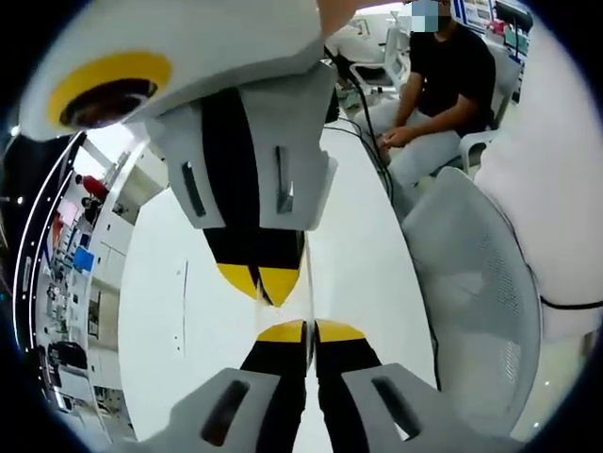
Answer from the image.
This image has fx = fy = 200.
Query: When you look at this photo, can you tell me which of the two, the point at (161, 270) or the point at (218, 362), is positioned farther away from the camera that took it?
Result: The point at (161, 270)
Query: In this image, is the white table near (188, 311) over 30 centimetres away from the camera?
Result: Yes
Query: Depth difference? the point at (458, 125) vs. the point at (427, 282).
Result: Around 21.6 centimetres
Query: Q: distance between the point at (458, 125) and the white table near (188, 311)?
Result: Around 109.9 centimetres
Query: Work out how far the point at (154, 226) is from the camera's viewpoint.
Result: Around 71.5 centimetres
